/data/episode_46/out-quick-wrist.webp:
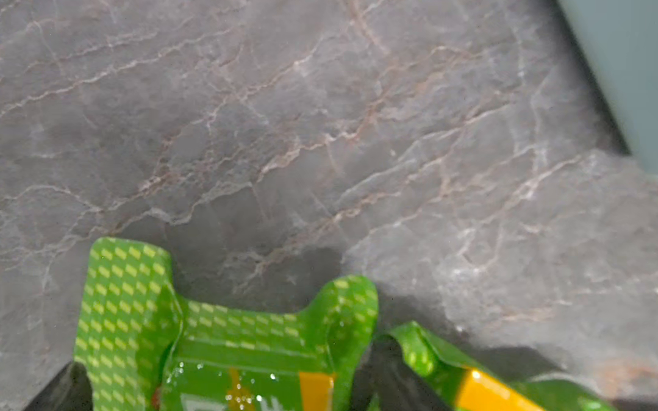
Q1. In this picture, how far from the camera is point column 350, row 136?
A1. roughly 0.121 m

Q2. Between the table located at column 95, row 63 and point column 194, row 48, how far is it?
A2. roughly 0.030 m

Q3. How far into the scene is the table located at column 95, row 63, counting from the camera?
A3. roughly 0.104 m

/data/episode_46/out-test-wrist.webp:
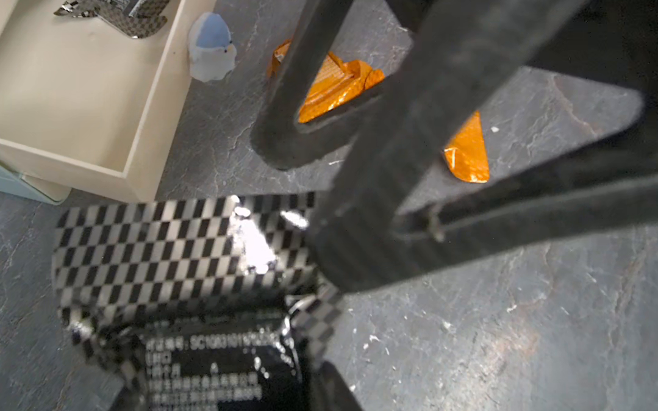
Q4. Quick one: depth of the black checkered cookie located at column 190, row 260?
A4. roughly 0.087 m

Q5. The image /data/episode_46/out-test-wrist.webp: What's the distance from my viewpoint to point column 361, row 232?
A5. roughly 0.076 m

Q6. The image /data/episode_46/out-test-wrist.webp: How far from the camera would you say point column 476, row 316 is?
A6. roughly 0.271 m

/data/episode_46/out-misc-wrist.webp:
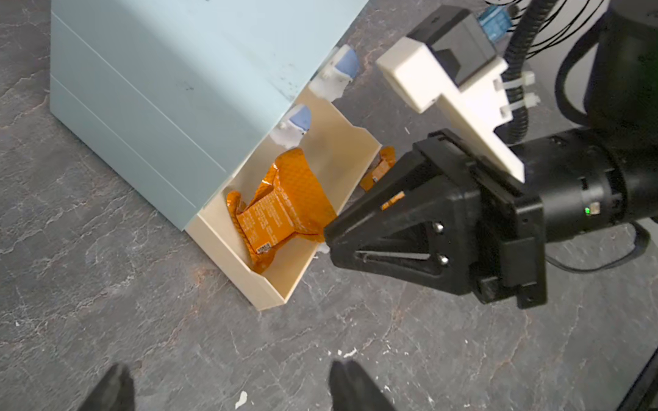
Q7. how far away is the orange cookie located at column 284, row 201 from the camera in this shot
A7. roughly 0.302 m

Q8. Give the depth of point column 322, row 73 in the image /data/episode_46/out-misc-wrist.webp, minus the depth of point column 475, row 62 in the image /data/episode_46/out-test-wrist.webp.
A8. 0.177 m

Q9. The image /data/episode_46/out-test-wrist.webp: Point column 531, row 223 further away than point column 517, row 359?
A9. no

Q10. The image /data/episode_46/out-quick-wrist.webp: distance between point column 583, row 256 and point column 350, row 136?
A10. roughly 0.072 m

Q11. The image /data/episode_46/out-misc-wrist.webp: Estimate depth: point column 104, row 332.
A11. roughly 0.250 m

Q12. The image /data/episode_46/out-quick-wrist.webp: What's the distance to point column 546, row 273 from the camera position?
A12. roughly 0.136 m

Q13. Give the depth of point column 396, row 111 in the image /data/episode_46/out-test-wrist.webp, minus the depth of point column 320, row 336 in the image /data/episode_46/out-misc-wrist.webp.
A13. -0.276 m

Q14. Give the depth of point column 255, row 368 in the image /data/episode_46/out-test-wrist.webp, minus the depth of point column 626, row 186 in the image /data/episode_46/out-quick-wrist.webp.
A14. -0.055 m

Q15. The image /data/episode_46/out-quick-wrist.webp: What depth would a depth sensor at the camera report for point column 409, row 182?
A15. roughly 0.126 m

